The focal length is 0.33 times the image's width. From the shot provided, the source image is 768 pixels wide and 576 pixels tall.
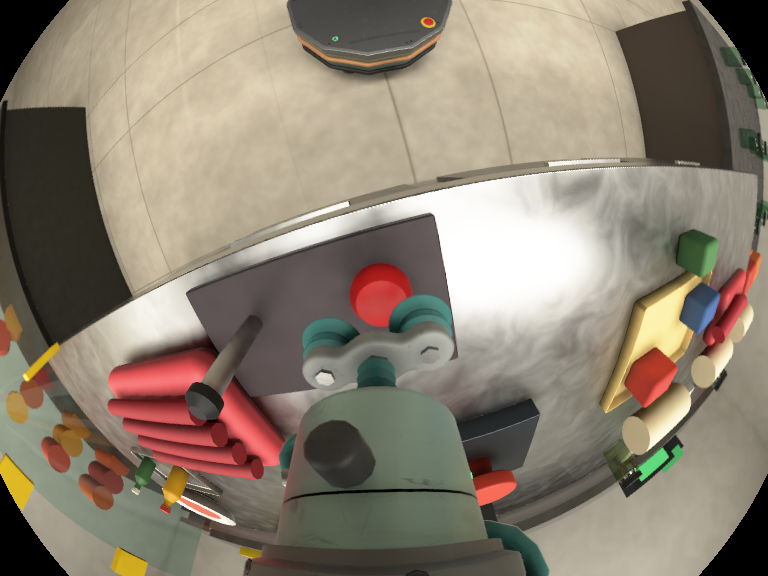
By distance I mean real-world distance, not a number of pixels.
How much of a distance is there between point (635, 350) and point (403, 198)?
1.399 feet

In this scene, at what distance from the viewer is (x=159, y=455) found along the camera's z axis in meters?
0.219

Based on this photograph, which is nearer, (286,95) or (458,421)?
(458,421)

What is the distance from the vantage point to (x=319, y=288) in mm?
185

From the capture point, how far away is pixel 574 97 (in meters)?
0.778

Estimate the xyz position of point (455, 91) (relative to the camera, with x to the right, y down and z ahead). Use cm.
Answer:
(29.4, -80.9, 81.4)

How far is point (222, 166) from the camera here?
891 mm

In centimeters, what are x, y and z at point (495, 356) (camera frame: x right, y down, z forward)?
(11.3, 6.9, 23.7)

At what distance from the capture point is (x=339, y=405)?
6.0 cm

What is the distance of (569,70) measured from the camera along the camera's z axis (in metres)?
0.713

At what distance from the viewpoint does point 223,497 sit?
0.444 meters

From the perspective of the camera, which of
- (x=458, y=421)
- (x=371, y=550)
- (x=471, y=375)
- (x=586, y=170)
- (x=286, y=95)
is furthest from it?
(x=286, y=95)

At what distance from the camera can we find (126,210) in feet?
2.943

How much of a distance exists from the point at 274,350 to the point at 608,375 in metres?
0.464

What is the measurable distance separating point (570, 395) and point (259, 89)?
4.464 ft

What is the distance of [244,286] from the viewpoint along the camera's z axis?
0.182 meters

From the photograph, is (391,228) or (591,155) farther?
(591,155)

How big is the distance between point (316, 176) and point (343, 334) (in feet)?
3.228

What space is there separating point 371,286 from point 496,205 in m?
0.113

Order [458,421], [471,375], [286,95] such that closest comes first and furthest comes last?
[471,375], [458,421], [286,95]

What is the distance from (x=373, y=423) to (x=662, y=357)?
1.678 ft

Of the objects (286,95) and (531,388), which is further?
(286,95)

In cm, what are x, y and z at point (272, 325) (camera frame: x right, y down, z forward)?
(-9.2, 3.1, 19.7)
